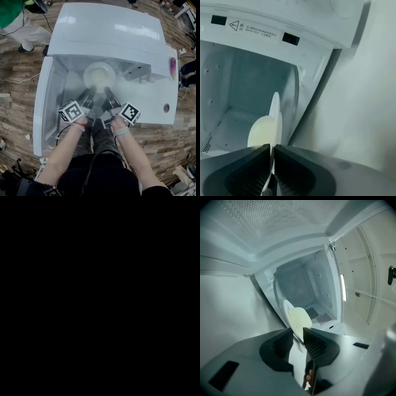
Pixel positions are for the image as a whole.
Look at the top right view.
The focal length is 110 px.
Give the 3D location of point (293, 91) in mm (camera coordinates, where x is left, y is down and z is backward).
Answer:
(7, -11, -174)

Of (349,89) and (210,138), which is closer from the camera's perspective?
(349,89)

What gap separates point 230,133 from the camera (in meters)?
0.308

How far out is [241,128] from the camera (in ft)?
1.171

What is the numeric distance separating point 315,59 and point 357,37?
0.071 m

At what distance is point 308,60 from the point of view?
15.0 cm

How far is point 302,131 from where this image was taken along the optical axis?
219mm

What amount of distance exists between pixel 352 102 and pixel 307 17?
11.1 centimetres

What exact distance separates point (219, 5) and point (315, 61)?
5.64 inches

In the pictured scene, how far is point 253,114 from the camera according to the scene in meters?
0.433

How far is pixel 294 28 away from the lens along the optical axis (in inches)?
4.33

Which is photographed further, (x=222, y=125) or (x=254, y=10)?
(x=222, y=125)

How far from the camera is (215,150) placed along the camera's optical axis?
0.215m

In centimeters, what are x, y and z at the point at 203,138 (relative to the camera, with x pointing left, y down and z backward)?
(23.7, 11.3, -19.4)

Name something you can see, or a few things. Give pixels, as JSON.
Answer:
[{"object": "plate", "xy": [265, 126]}]

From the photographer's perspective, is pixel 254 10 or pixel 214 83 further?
pixel 214 83

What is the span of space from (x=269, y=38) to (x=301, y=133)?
0.610 ft

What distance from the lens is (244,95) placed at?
15.58 inches
